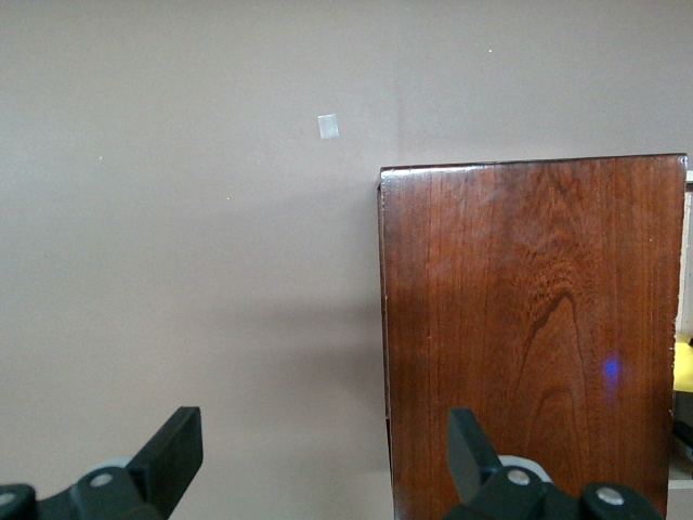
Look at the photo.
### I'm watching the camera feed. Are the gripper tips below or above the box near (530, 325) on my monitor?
below

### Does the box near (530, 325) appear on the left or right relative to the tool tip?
right

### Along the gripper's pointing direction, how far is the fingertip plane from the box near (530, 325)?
204 mm

